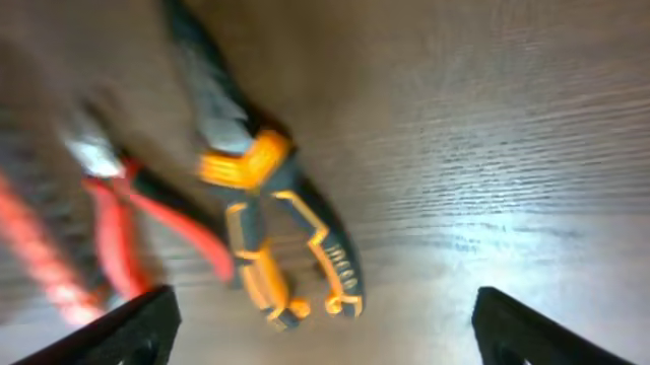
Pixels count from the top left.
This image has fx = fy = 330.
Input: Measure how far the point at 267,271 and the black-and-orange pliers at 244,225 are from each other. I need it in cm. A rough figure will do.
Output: 3 cm
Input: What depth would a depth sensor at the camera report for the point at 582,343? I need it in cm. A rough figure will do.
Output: 6 cm
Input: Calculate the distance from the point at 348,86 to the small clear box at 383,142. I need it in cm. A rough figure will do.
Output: I'd need a view that shows the small clear box, and this one doesn't.
